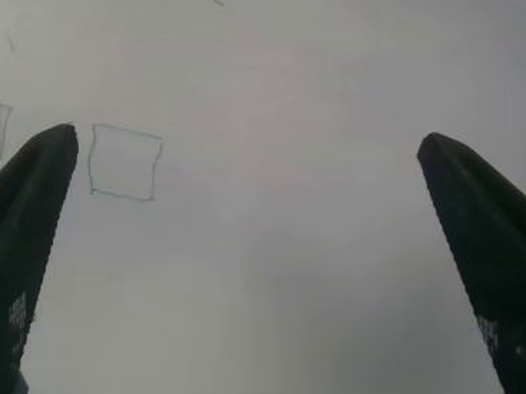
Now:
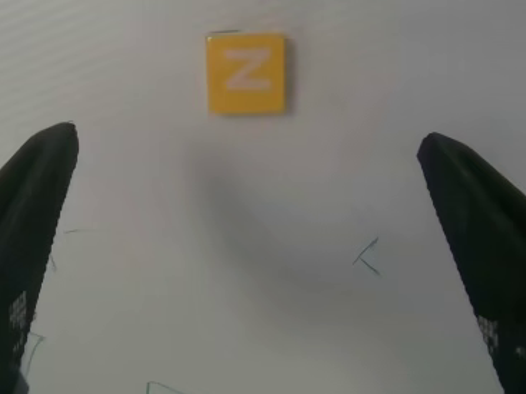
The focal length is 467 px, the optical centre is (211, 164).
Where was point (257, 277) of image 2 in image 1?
[148, 25]
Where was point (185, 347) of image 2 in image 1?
[113, 90]
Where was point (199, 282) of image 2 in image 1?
[113, 37]
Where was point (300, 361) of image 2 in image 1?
[192, 81]
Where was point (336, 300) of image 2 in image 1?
[202, 30]
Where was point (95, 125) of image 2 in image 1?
out of view
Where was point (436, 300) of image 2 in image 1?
[262, 16]
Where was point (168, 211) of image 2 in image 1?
out of view
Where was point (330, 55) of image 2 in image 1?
out of view
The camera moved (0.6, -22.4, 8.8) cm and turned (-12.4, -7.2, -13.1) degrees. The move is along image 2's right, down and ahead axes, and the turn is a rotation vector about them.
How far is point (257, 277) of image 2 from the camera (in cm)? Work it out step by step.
Same point in image 1: (148, 25)
Lens distortion: small
Corrected for the turn = (148, 25) rotated by (12.4, 7.2, 13.1) degrees = (252, -98)
Shift in y = -98 - 277 = -375 px
Pixels from centre = -98 - 164 = -262 px
Depth = (focal length * move down - pixels from centre * move ahead) / shift = (467 * (-22.4) - (-262) * 8.8) / (-375) = (-10460.8 - (-2305.6)) / (-375) = -8155.2 / (-375) = 21.7 cm
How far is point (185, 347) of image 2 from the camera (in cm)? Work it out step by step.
Same point in image 1: (113, 90)
Lens distortion: small
Corrected for the turn = (113, 90) rotated by (12.4, 7.2, 13.1) degrees = (200, -31)
Shift in y = -31 - 347 = -378 px
Pixels from centre = -31 - 164 = -195 px
Depth = (focal length * move down - pixels from centre * move ahead) / shift = (467 * (-22.4) - (-195) * 8.8) / (-378) = (-10460.8 - (-1716)) / (-378) = -8744.8 / (-378) = 23.1 cm
